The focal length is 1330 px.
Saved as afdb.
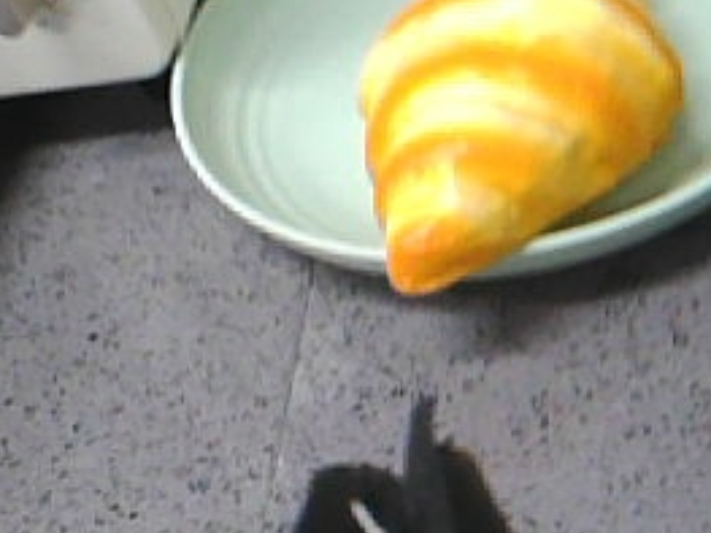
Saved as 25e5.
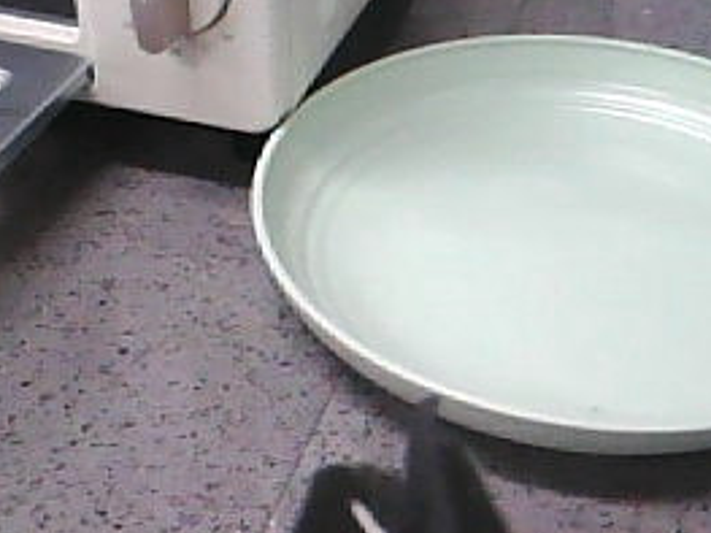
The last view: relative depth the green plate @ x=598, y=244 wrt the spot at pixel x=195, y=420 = 0.057m
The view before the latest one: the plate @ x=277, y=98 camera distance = 0.410m
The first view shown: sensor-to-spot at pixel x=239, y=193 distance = 0.368m
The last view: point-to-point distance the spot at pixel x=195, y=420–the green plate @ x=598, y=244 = 0.139m
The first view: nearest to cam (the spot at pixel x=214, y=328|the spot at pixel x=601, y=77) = the spot at pixel x=601, y=77
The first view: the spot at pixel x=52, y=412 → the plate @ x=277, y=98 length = 0.119m
